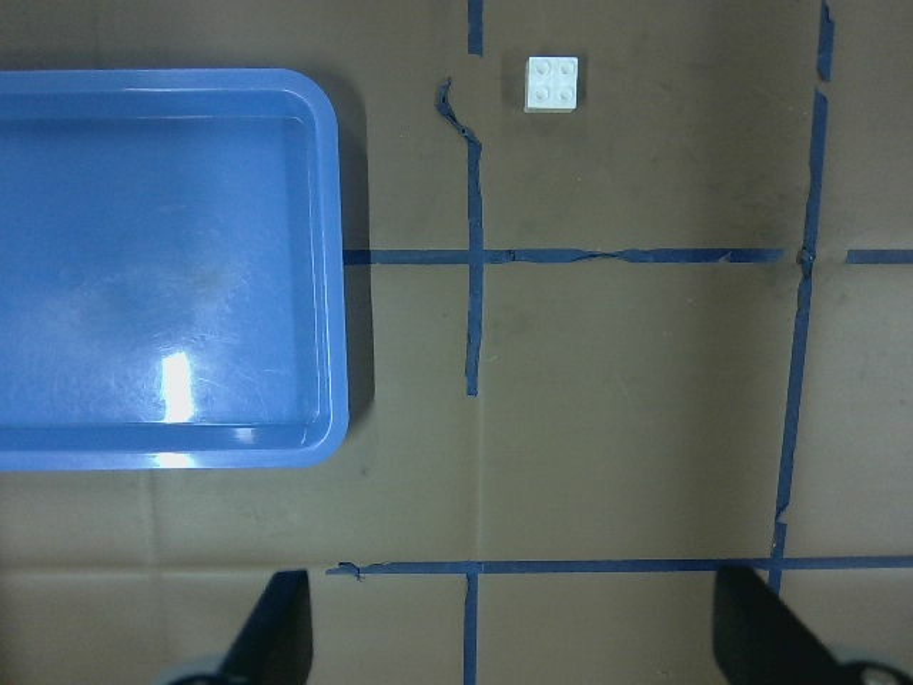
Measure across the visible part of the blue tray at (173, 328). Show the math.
Physical size ≈ 26.1 cm
Edges: (174, 70), (174, 465)
Size in pixels = 465 - 70 = 395 px
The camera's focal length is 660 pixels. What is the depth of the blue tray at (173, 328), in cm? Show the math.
Distance = focal length · physical size / size in pixels = 660 · 26.1 / 395 = 43.6 cm
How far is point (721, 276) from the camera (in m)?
0.474
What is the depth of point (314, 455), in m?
0.460
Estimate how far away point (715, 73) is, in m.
0.448
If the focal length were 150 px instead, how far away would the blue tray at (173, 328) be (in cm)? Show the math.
Distance = focal length · physical size / size in pixels = 150 · 26.1 / 395 = 9.9 cm
